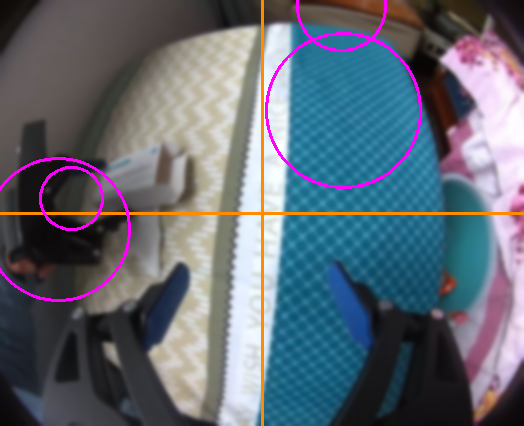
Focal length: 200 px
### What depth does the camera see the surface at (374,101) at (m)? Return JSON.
{"estimate_m": 0.188}

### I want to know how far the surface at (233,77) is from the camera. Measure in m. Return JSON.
{"estimate_m": 0.230}

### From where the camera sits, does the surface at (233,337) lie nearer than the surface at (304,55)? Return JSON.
{"estimate": true}

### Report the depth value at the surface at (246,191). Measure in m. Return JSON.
{"estimate_m": 0.191}

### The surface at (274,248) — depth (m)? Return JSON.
{"estimate_m": 0.175}

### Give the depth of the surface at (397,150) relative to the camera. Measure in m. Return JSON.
{"estimate_m": 0.172}

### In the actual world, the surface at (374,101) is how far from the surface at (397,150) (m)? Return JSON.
{"estimate_m": 0.071}

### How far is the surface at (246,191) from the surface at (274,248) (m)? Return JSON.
{"estimate_m": 0.059}

